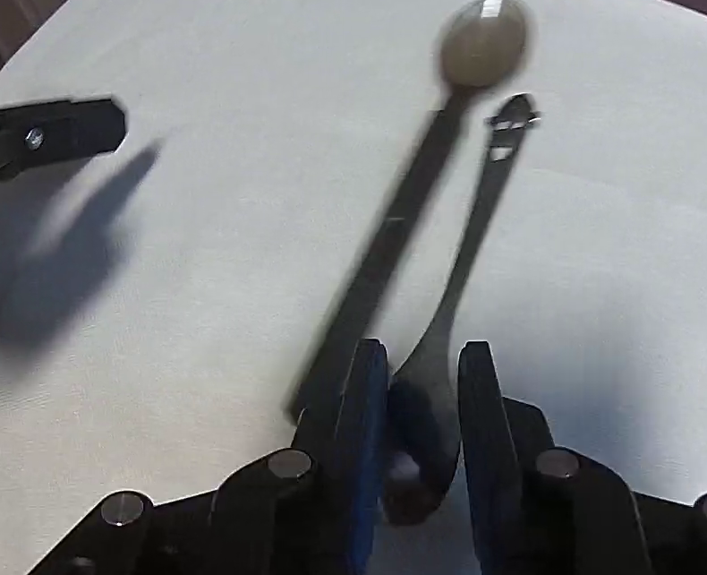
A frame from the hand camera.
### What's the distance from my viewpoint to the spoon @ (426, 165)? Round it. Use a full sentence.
Along the camera's viewing axis, the spoon @ (426, 165) is 17 cm out.

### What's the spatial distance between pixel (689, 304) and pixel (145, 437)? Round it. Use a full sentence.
In the real scene, pixel (689, 304) and pixel (145, 437) are separated by 16 cm, point to point.

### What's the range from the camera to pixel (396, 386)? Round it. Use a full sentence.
Seen from the camera, pixel (396, 386) lies at a depth of 14 cm.

